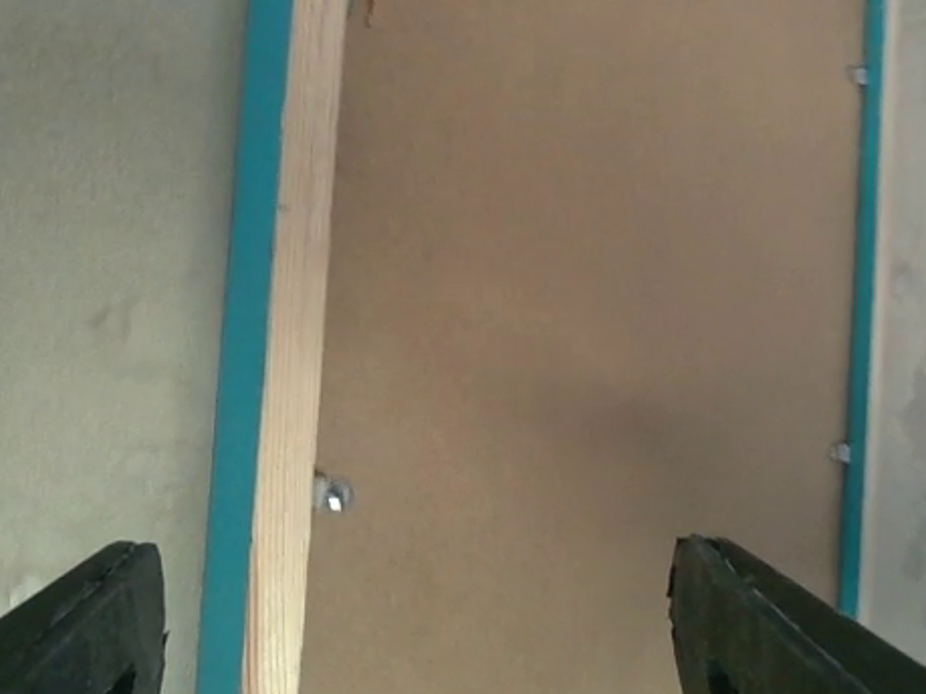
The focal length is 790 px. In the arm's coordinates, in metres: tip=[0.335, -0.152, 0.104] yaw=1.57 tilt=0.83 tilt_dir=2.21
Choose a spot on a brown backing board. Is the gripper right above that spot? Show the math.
Brown backing board: pixel (592, 267)
Where the gripper would land: (133, 475)
Error right in the picture ≈ 0.150 m
Error up in the picture ≈ 0.047 m
Picture right, in the arm's axes = (cos(yaw), sin(yaw)) = (cos(1.57), sin(1.57)) = (0.001, 1.000)
Picture up, in the arm's axes = (-sin(yaw), cos(yaw)) = (-1.000, 0.001)
Move = error right · picture right + error up · picture up = 0.150 · (0.001, 1.000) + 0.047 · (-1.000, 0.001) = (-0.047, 0.150) m
Goal = tip + move = (0.335, -0.152) + (-0.047, 0.150) = (0.288, -0.002) m
Length of the move = √((-0.047)² + 0.150²) = 0.157 m
Lined up (within 0.02 m)? 0.157 ≥ 0.02, so no
